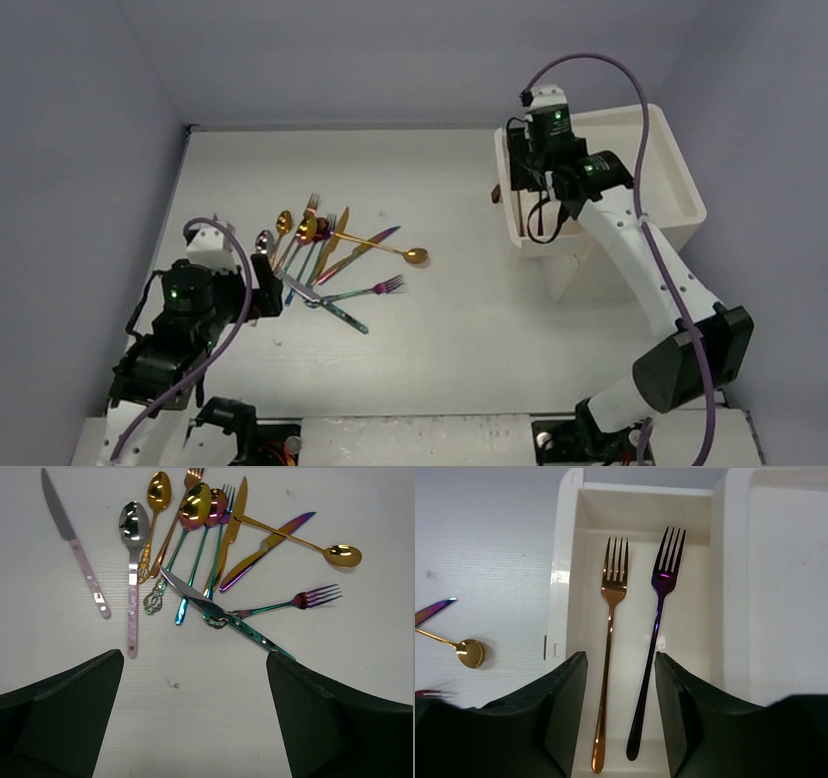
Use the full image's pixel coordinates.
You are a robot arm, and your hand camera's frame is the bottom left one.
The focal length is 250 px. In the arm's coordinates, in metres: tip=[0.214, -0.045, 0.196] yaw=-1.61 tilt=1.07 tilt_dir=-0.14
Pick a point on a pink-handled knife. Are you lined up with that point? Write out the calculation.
Pink-handled knife: at (73, 545)
Where the gripper would land, going straight down: (175, 665)
Gap right in the picture ≈ -0.140 m
Gap up in the picture ≈ 0.158 m
Picture right, in the arm's axes = (cos(yaw), sin(yaw)) = (cos(-1.61), sin(-1.61)) = (-0.039, -0.999)
Picture up, in the arm's axes = (-sin(yaw), cos(yaw)) = (0.999, -0.039)
Move = gap right × picture right + gap up × picture up = -0.140 × (-0.039, -0.999) + 0.158 × (0.999, -0.039) = (0.163, 0.134) m
New position = tip + move = (0.214, -0.045) + (0.163, 0.134) = (0.377, 0.089) m
Length of the move = √(0.163² + 0.134²) = 0.211 m
Lined up (within 0.02 m)? 0.211 ≥ 0.02, so no
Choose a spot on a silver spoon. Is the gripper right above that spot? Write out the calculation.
Silver spoon: at (133, 523)
Where the gripper would land, going straight down: (175, 665)
Gap right in the picture ≈ -0.060 m
Gap up in the picture ≈ 0.185 m
Picture right, in the arm's axes = (cos(yaw), sin(yaw)) = (cos(-1.61), sin(-1.61)) = (-0.039, -0.999)
Picture up, in the arm's axes = (-sin(yaw), cos(yaw)) = (0.999, -0.039)
Move = gap right × picture right + gap up × picture up = -0.060 × (-0.039, -0.999) + 0.185 × (0.999, -0.039) = (0.187, 0.053) m
New position = tip + move = (0.214, -0.045) + (0.187, 0.053) = (0.401, 0.008) m
Length of the move = √(0.187² + 0.053²) = 0.194 m
Lined up (within 0.02 m)? 0.194 ≥ 0.02, so no
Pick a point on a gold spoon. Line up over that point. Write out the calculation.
Gold spoon: at (342, 555)
Where the gripper would land, going straight down: (175, 665)
Gap right in the picture ≈ 0.252 m
Gap up in the picture ≈ 0.169 m
Picture right, in the arm's axes = (cos(yaw), sin(yaw)) = (cos(-1.61), sin(-1.61)) = (-0.039, -0.999)
Picture up, in the arm's axes = (-sin(yaw), cos(yaw)) = (0.999, -0.039)
Move = gap right × picture right + gap up × picture up = 0.252 × (-0.039, -0.999) + 0.169 × (0.999, -0.039) = (0.159, -0.258) m
New position = tip + move = (0.214, -0.045) + (0.159, -0.258) = (0.373, -0.303) m
Length of the move = √(0.159² + (-0.258)²) = 0.303 m
Lined up already (within 0.02 m)? 0.303 ≥ 0.02, so no
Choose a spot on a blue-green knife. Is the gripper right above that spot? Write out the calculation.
Blue-green knife: at (194, 595)
Where the gripper would land, going straight down: (175, 665)
Gap right in the picture ≈ 0.023 m
Gap up in the picture ≈ 0.096 m
Picture right, in the arm's axes = (cos(yaw), sin(yaw)) = (cos(-1.61), sin(-1.61)) = (-0.039, -0.999)
Picture up, in the arm's axes = (-sin(yaw), cos(yaw)) = (0.999, -0.039)
Move = gap right × picture right + gap up × picture up = 0.023 × (-0.039, -0.999) + 0.096 × (0.999, -0.039) = (0.095, -0.027) m
New position = tip + move = (0.214, -0.045) + (0.095, -0.027) = (0.309, -0.072) m
Length of the move = √(0.095² + (-0.027)²) = 0.099 m
Lined up (within 0.02 m)? 0.099 ≥ 0.02, so no
